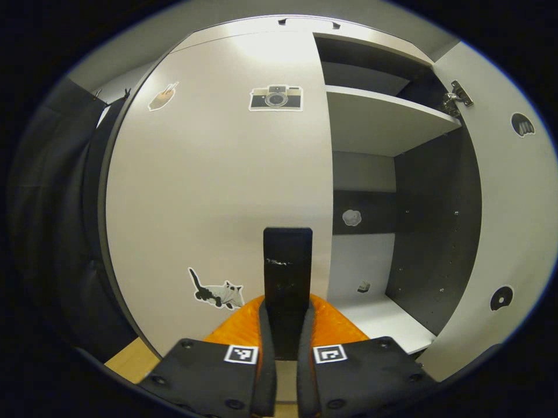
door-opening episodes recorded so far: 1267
Please report the distance between the lens and the spot at (x=424, y=221). Give it in mm. Roughly is fine. Write numbers in words.
two hundred ninety-six millimetres
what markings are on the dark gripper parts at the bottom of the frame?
Each side has a small black and white square-patterned tag on it.
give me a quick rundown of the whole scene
A wide fisheye view from a gripper facing a pale cabinet, with the left door shut and the right side open onto grey shelving. Stickers are dotted over the doors, and a black handle-like bar sits right in front of the gripper's orange and black fingers. There's dark fabric off to the left.
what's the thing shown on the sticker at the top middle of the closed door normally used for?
taking photos
So how far away from us is the spot at (x=296, y=135) in this picture in mm? Roughly is fine. Write numbers in words.
one hundred forty-six millimetres
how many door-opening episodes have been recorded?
1267 episodes
Can you tell how far the point at (x=377, y=125) is from the camera in mm? Roughly is fine. Write numbers in words.
two hundred fifty-seven millimetres
